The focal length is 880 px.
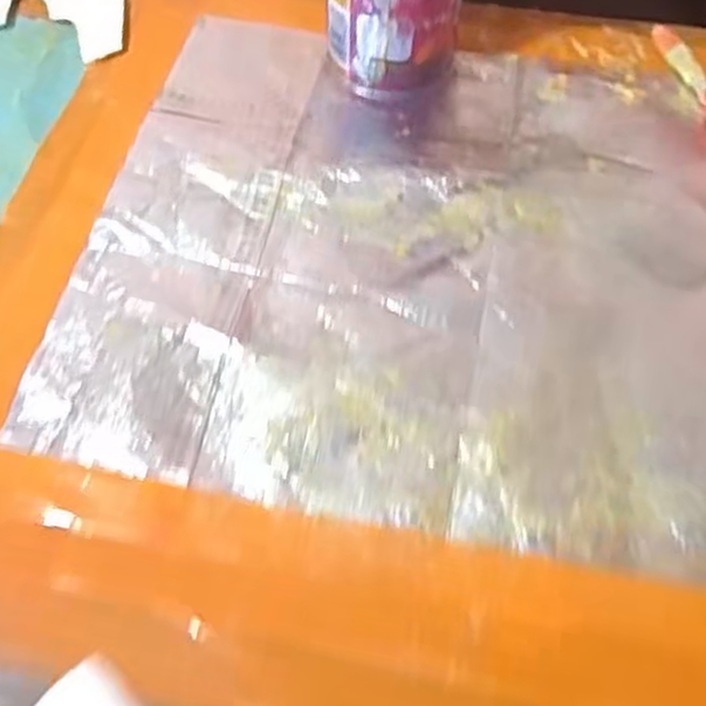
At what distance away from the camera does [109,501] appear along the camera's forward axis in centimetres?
31.2

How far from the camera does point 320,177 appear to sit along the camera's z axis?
1.253 feet

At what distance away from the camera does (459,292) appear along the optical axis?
13.90 inches

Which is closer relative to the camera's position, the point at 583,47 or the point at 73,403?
the point at 73,403

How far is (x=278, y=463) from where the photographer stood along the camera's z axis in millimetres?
320

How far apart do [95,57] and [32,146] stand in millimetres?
61

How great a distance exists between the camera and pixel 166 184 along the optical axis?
0.378 m

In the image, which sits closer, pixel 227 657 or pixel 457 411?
pixel 227 657

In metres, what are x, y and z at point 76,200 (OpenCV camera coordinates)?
(-0.119, -0.066, 0.374)

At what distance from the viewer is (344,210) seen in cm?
37.6

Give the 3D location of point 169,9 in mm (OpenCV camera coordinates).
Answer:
(-95, -177, 437)

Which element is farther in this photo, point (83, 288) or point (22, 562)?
point (83, 288)

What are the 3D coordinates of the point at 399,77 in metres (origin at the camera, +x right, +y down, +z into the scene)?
(0.022, -0.129, 0.402)

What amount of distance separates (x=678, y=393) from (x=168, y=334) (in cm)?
19.7

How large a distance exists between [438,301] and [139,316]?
0.118 metres

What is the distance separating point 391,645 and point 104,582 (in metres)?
0.097

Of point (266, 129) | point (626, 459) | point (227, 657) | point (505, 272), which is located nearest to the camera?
point (227, 657)

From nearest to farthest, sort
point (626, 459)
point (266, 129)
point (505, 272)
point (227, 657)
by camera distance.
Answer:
point (227, 657) < point (626, 459) < point (505, 272) < point (266, 129)

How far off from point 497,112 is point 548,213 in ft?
0.218

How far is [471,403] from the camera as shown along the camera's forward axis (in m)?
0.331

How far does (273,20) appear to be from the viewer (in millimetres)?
441

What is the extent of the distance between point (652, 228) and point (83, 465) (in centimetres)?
24.7

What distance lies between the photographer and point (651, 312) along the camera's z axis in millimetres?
355
